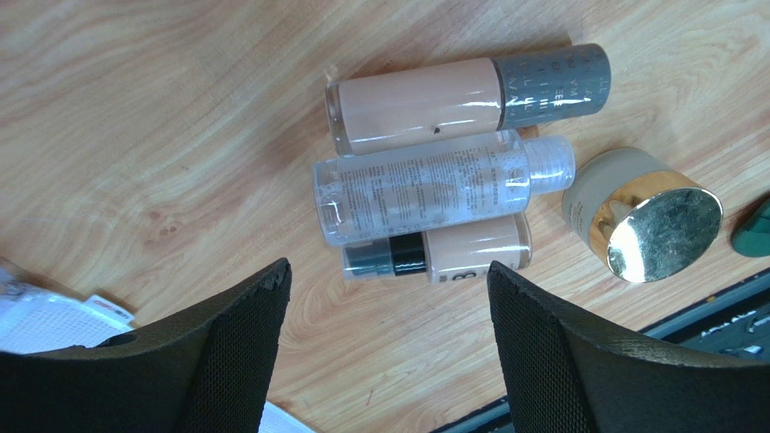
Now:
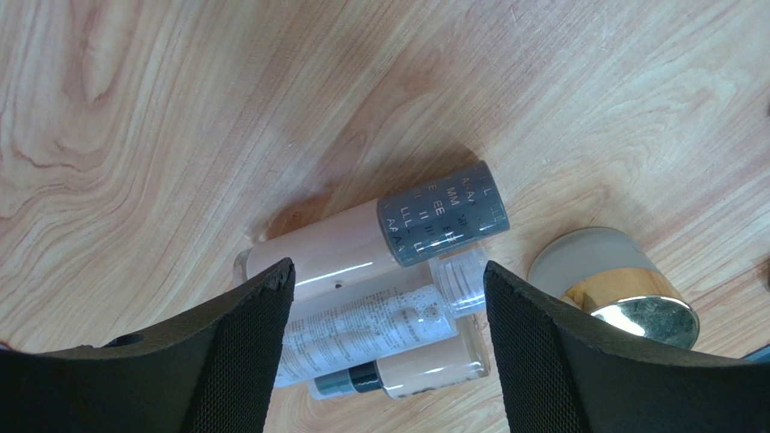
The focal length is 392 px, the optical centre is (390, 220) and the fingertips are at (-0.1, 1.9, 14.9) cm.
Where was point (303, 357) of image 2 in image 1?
[377, 204]
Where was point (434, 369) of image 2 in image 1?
[486, 249]
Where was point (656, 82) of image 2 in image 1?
[727, 17]
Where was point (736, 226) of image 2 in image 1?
[729, 174]
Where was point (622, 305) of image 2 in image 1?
[669, 195]
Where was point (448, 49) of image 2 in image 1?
out of view
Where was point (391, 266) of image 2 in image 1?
[491, 123]
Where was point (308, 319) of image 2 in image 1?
[388, 166]
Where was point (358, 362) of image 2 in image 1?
[427, 222]
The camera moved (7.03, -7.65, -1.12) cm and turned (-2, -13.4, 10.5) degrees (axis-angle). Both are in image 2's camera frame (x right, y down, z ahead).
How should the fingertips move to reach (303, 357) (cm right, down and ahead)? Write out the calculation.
Match in image 1: (377, 204)
Lens distortion: small
Without the rotation = (377, 204) rotated by (2, 13.4, -10.5) degrees = (465, 184)
Shift in y = 184 - 357 = -173 px
Pixels from centre = 184 - 220 = -36 px
Depth = (focal length * move down - pixels from centre * move ahead) / shift = (392 * (-7.65) - (-36) * (-1.12)) / (-173) = (-2998.8 - 40.32) / (-173) = -3039.12 / (-173) = 17.6 cm
Right of the camera = (x - centre x) * depth / focal length = (303 - 390) * 17.6 / 392 = -3.9 cm
Down from the camera = (y - centre y) * depth / focal length = (357 - 220) * 17.6 / 392 = 6.2 cm
From the fingertips = (right, down, depth) - fingertips = (-3.9, 6.2, 17.6) - (-0.1, 1.9, 14.9) = (-3.8, 4.3, 2.7) cm
Is that point where the fingertips would close? no
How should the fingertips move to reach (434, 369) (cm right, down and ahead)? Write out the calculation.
Match in image 1: (486, 249)
Lens distortion: small
Without the rotation = (486, 249) rotated by (2, 13.4, -10.5) degrees = (593, 209)
Shift in y = 209 - 369 = -160 px
Pixels from centre = 209 - 220 = -11 px
Depth = (focal length * move down - pixels from centre * move ahead) / shift = (392 * (-7.65) - (-11) * (-1.12)) / (-160) = (-2998.8 - 12.32) / (-160) = -3011.12 / (-160) = 18.8 cm
Right of the camera = (x - centre x) * depth / focal length = (434 - 390) * 18.8 / 392 = 2.1 cm
Down from the camera = (y - centre y) * depth / focal length = (369 - 220) * 18.8 / 392 = 7.1 cm
From the fingertips = (right, down, depth) - fingertips = (2.1, 7.1, 18.8) - (-0.1, 1.9, 14.9) = (2.2, 5.2, 3.9) cm
Is that point where the fingertips would close? no
